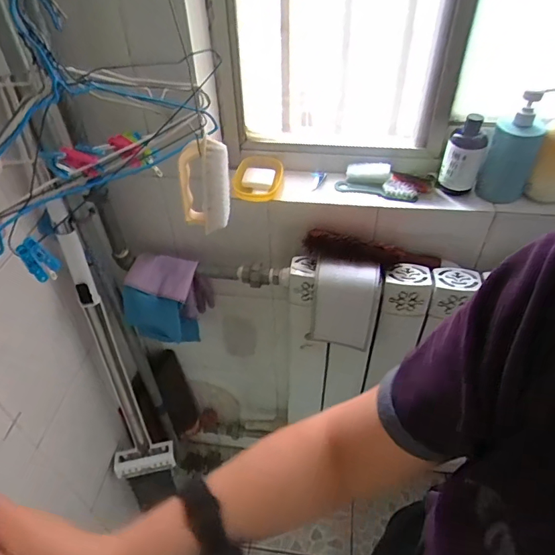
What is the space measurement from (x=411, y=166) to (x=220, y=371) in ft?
2.392

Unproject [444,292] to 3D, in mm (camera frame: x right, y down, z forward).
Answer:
(297, 27, 791)

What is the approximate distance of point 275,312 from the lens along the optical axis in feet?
3.548

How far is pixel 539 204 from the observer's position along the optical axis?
31.99 inches

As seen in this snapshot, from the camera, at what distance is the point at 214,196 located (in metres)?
0.578

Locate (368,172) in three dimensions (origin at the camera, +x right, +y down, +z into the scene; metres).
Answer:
(0.173, -0.199, 0.843)

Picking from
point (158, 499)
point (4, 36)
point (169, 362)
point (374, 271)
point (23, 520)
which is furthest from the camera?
point (169, 362)

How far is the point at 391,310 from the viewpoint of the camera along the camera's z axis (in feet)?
2.669

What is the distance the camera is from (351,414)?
0.387 meters

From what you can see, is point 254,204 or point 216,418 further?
point 216,418

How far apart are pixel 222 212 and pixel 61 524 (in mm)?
390

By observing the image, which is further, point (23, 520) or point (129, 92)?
point (129, 92)

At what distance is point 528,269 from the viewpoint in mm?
257

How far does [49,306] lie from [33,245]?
0.775 feet

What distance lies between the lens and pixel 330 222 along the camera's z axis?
0.846m

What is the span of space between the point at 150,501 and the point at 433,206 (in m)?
0.980

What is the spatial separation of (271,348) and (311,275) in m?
0.448

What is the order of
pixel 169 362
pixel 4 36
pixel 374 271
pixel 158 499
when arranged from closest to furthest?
1. pixel 4 36
2. pixel 374 271
3. pixel 158 499
4. pixel 169 362

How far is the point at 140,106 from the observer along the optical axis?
679 mm

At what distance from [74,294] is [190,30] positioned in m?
0.479

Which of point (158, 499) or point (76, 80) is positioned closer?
point (76, 80)

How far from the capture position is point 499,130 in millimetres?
747

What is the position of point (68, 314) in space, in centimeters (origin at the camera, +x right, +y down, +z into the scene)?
(-37.7, 6.7, 80.4)
